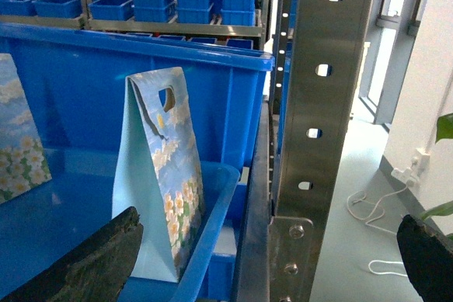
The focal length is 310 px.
if the hand moves 100 millimetres straight ahead, does it still fall short of the steel post near [315, 109]
Yes or no?

Yes.

if the hand moves 200 millimetres straight ahead, does it still fall short of the flower gift bag near [162, 172]
Yes or no?

No.

Which way, and how far, should the hand shift sideways to be centered on the steel post near [315, 109]?

43 millimetres right.

Side of the flower gift bag near [162, 172] with respect to the end effector: left or right?

Left.

